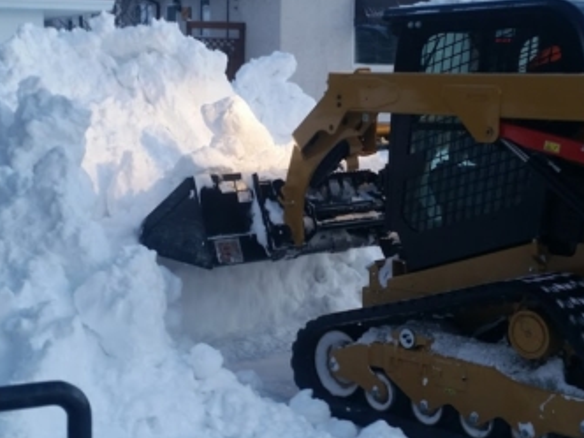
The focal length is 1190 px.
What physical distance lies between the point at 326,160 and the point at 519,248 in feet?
5.18

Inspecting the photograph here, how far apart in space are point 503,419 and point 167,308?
9.01 feet

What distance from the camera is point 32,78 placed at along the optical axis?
27.9 feet

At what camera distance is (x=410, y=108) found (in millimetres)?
6746

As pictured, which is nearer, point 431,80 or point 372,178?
point 431,80

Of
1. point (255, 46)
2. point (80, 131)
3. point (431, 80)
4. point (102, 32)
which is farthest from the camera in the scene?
point (255, 46)

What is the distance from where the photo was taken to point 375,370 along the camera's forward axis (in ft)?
22.4

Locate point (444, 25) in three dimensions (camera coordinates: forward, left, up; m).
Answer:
(6.90, -0.89, 1.13)

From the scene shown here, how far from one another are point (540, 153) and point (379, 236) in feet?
7.45

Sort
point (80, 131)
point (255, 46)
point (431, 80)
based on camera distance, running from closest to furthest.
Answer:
point (431, 80) < point (80, 131) < point (255, 46)

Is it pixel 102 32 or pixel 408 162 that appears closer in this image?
pixel 408 162

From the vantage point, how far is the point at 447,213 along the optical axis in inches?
270

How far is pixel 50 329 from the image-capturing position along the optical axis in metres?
6.29

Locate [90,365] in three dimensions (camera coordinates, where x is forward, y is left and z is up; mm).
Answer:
(6455, 1087, -787)

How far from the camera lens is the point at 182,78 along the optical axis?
954cm

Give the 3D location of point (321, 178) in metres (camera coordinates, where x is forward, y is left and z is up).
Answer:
(7.74, -0.19, 0.26)

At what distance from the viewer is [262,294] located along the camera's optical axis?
29.1ft

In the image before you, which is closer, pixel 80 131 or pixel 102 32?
pixel 80 131

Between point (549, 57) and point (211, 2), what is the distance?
816 inches

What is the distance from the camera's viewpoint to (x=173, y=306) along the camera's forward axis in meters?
8.16

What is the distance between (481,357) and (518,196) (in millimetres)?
901

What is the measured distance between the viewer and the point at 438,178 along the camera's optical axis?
691 cm

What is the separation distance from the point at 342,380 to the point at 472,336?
0.90 metres
